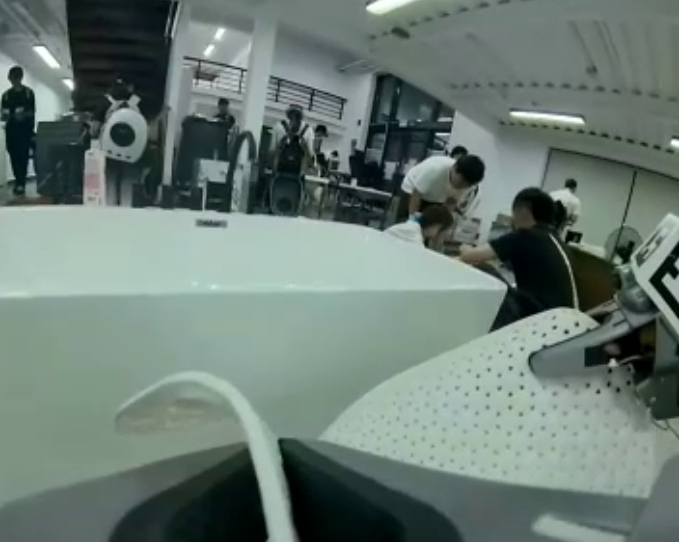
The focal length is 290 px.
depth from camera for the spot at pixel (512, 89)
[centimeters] 400.7 cm
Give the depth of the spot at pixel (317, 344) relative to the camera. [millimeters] 503 mm
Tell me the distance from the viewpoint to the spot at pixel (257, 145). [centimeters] 313.1 cm
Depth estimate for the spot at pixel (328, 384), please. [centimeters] 54.8 cm
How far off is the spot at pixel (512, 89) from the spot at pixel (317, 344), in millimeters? 5347 mm
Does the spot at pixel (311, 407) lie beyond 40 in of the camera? No
